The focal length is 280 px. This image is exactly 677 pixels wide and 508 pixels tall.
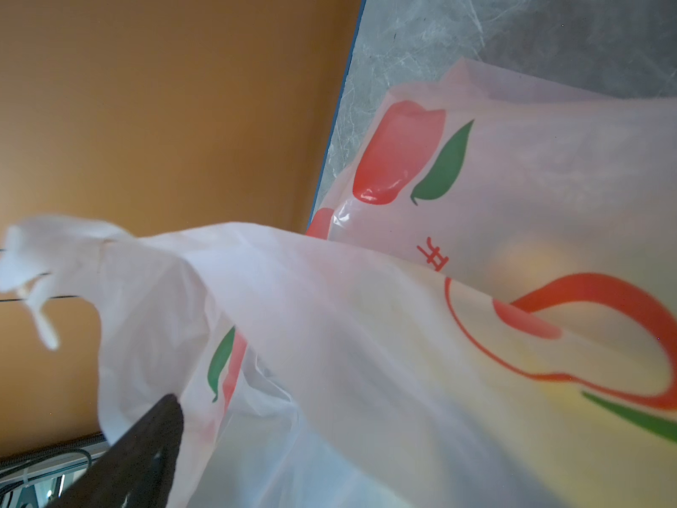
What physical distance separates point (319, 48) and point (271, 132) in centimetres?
13.6

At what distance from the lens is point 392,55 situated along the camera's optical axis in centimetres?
33.0

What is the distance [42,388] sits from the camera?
0.42 m

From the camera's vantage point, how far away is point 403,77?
0.32m

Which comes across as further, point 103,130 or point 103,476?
point 103,130

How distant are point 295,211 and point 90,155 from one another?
30.9cm

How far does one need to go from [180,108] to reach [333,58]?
241 millimetres

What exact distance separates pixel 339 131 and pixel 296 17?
0.16 meters

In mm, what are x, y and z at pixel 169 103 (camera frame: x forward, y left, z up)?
(351, 224, 185)

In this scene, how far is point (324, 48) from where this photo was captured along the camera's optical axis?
0.43 meters

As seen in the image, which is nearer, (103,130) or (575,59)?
(575,59)

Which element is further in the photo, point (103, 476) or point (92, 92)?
point (92, 92)

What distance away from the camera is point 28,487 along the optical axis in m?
0.45

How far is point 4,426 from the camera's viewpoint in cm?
41.4

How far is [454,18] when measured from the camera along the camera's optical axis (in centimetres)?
27.0

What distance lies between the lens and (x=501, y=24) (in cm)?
23.8

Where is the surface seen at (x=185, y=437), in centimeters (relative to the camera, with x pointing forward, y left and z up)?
(14.5, 8.2, -9.1)
